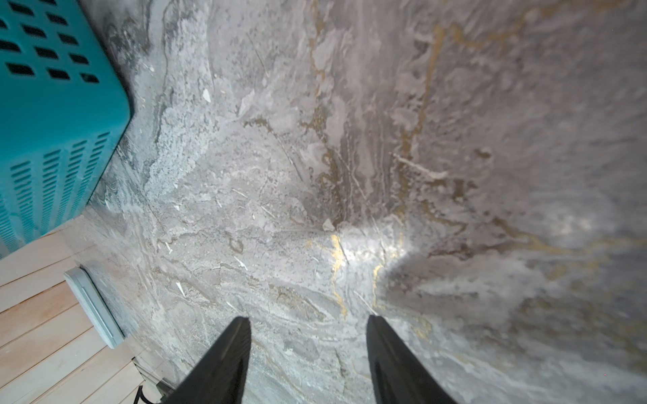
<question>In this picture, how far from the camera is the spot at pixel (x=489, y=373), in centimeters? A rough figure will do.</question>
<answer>9</answer>
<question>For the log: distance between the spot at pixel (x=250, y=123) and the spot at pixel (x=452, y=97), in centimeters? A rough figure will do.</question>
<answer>8</answer>
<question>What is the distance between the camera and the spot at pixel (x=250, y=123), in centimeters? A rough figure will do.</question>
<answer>10</answer>
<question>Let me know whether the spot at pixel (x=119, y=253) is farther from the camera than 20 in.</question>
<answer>no</answer>
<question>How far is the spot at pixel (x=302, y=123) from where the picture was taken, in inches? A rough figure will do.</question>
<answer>4</answer>
